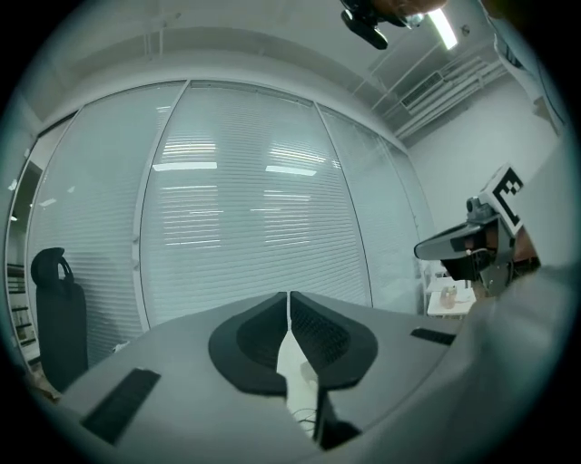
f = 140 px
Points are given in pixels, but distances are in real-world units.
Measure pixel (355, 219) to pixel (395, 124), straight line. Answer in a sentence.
Pixel (355, 219) and pixel (395, 124) are 317 cm apart.
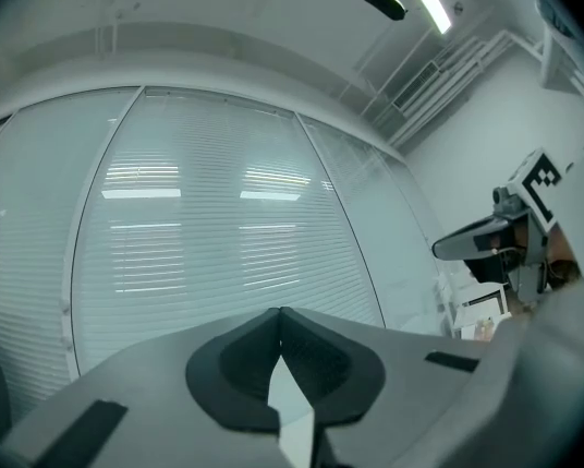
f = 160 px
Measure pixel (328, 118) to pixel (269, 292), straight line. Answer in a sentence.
Pixel (328, 118) and pixel (269, 292) are 174 cm apart.
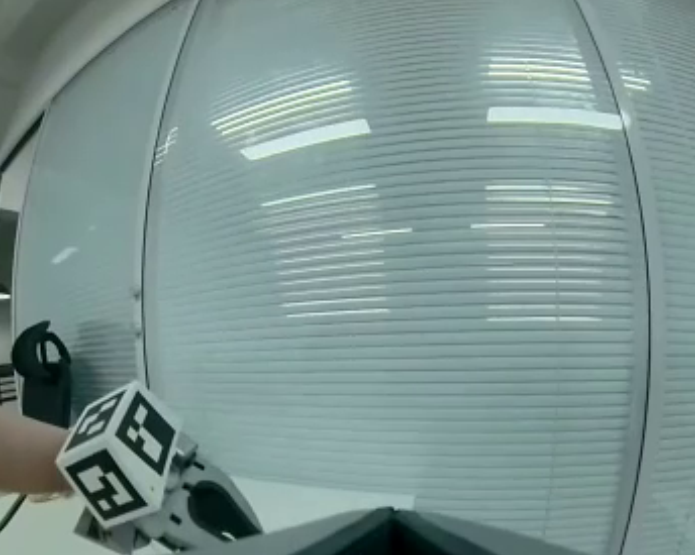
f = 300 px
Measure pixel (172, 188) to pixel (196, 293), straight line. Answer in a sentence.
Pixel (172, 188) and pixel (196, 293) are 30 cm apart.
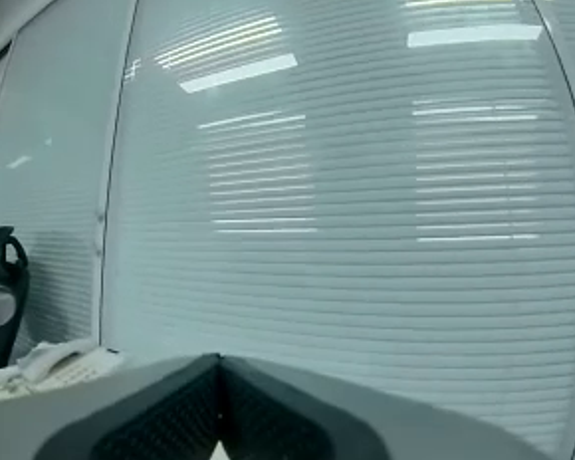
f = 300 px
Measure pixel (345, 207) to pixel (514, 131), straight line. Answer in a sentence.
Pixel (345, 207) and pixel (514, 131) are 35 cm apart.
